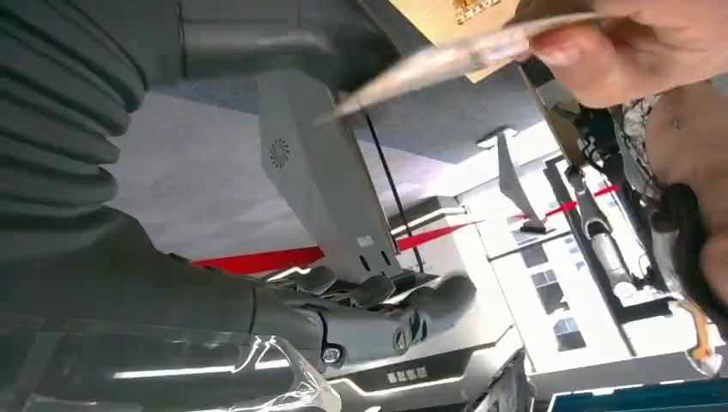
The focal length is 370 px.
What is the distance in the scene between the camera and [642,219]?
159.7 centimetres

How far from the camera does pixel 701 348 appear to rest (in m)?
1.41

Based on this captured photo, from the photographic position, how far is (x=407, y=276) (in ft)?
3.65
